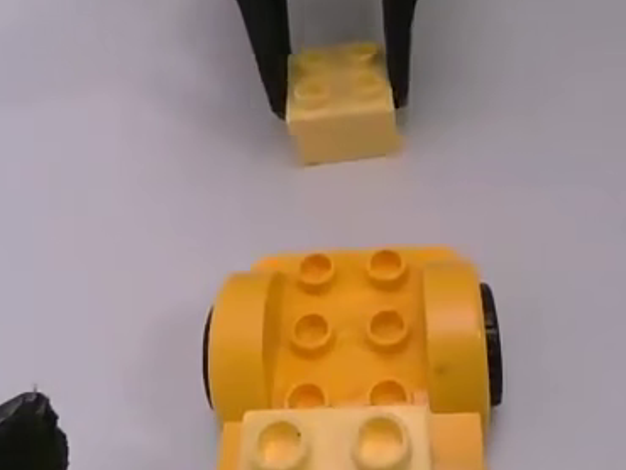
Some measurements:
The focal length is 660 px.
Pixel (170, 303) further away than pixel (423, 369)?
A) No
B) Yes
B) Yes
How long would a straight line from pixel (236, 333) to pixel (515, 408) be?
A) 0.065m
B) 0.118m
A) 0.065m
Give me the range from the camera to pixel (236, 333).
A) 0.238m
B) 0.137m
B) 0.137m
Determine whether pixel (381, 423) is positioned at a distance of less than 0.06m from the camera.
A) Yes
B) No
B) No
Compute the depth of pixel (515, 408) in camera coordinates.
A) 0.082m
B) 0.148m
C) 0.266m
B) 0.148m
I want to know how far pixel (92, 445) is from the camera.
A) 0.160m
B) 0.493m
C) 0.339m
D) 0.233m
A) 0.160m
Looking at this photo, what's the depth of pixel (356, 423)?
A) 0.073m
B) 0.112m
B) 0.112m
